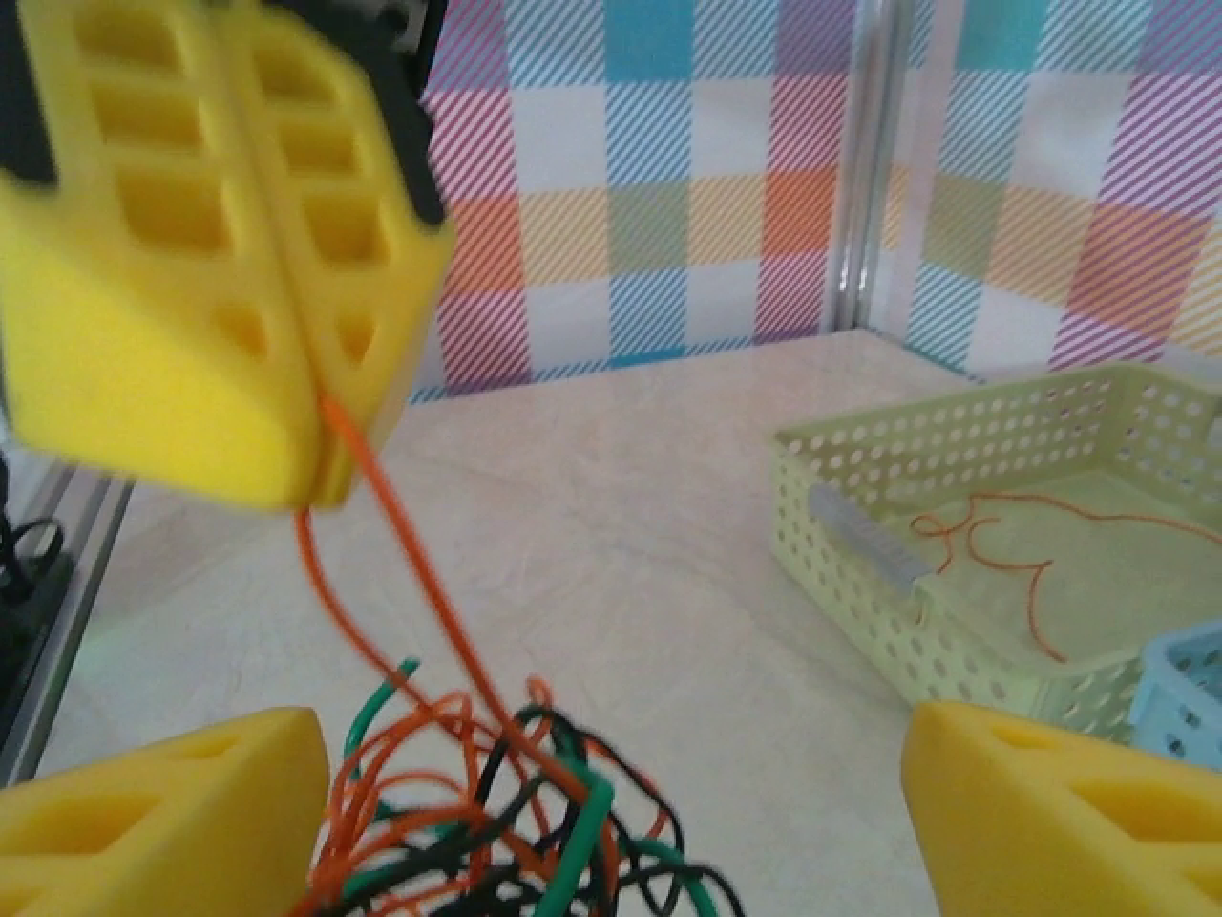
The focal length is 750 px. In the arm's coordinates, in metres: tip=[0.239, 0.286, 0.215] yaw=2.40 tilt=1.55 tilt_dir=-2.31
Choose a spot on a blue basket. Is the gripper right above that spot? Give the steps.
Blue basket: pixel (1177, 702)
Where the gripper would land: below the image
Gap right in the image ≈ 0.194 m
Gap up in the image ≈ 0.122 m
Image right, in the arm's axes = (cos(yaw), sin(yaw)) = (cos(2.40), sin(2.40)) = (-0.737, 0.675)
Image up, in the arm's axes = (-sin(yaw), cos(yaw)) = (-0.675, -0.737)
Move = gap right * image right + gap up * image up = 0.194 * (-0.737, 0.675) + 0.122 * (-0.675, -0.737) = (-0.225, 0.041) m
Target = tip + move = (0.239, 0.286) + (-0.225, 0.041) = (0.014, 0.327) m
Distance to move = sqrt((-0.225)^2 + 0.041^2) = 0.229 m
Lined up (within 0.02 m)? 0.229 >= 0.02, so no
